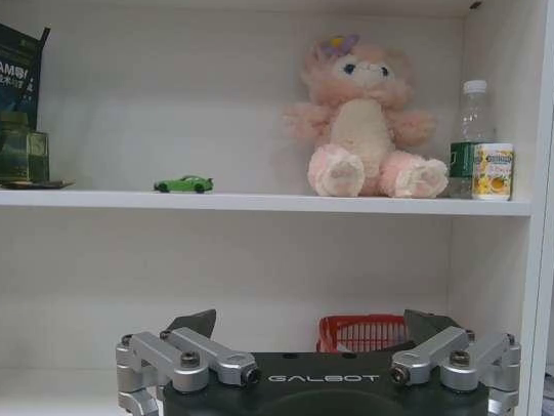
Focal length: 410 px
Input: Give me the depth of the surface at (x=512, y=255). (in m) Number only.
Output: 0.549
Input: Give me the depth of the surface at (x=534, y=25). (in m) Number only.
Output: 0.524
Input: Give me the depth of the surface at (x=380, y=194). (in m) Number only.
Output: 0.617
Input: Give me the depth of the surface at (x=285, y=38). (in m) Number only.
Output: 0.733
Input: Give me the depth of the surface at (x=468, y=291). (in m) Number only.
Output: 0.677
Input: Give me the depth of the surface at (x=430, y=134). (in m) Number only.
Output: 0.637
